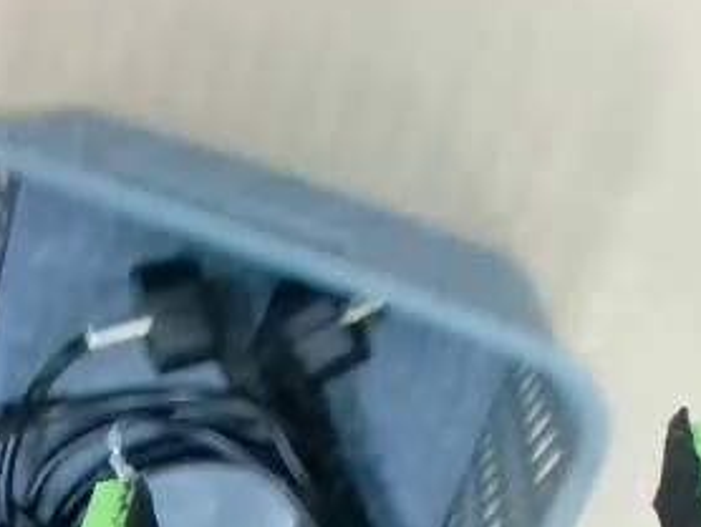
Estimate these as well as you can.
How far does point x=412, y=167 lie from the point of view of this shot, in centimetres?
Roughly 32.4cm from the viewpoint.

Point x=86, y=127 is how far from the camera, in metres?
Around 0.293m.

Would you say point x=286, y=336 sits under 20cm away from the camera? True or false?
False.

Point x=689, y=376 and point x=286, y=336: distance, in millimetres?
About 151mm apart.

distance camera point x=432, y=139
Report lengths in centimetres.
That's 31.9cm.

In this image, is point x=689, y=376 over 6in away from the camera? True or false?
True.

